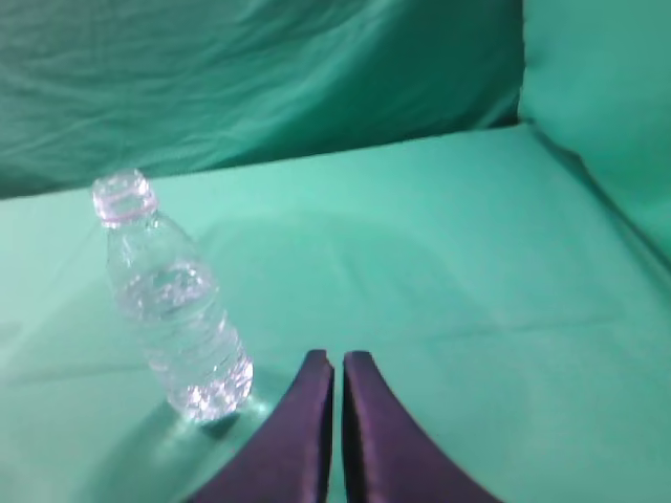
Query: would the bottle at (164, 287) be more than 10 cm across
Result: No
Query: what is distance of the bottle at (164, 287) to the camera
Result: 0.287 m
